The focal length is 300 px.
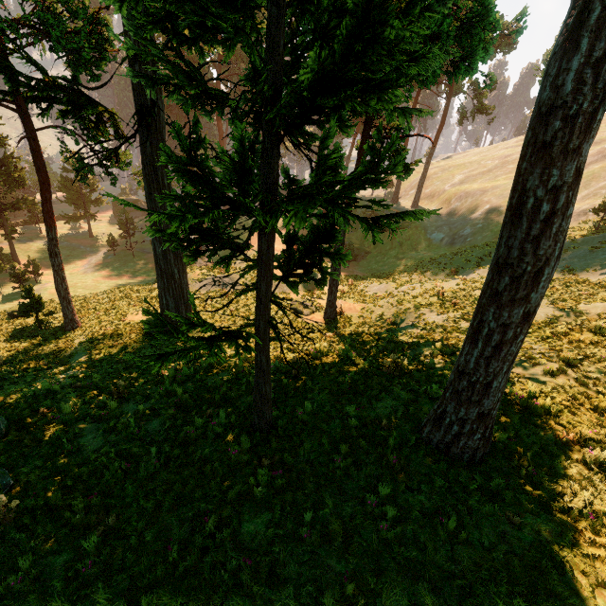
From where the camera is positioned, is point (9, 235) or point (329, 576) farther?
point (9, 235)

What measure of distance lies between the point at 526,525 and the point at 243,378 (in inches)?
322

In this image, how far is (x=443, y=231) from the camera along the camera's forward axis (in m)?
41.2

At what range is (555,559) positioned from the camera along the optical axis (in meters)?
4.45

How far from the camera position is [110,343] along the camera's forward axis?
18094 mm

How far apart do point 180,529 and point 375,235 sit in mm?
5769

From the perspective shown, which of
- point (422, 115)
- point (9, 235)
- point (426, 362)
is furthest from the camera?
point (9, 235)

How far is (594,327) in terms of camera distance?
10.7 m

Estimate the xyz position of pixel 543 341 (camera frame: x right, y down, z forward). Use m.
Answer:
(8.47, 1.35, 10.69)

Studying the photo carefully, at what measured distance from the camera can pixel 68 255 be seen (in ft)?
161

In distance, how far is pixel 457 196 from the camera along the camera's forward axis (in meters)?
48.1

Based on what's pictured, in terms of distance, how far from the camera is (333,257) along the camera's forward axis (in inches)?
275

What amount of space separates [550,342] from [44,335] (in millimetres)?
29227

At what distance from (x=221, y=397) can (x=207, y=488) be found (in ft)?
11.6

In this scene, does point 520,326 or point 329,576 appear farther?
point 520,326

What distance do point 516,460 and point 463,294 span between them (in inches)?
506

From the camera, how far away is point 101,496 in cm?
584

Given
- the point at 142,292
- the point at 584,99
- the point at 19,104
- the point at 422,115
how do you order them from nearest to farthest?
the point at 584,99
the point at 422,115
the point at 19,104
the point at 142,292

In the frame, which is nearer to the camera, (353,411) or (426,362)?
(353,411)

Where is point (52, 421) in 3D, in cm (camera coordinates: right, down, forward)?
(-725, 344, 877)

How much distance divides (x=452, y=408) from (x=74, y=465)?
856 cm

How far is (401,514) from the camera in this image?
17.2ft

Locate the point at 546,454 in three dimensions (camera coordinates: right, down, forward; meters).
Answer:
(5.03, 3.13, 6.25)
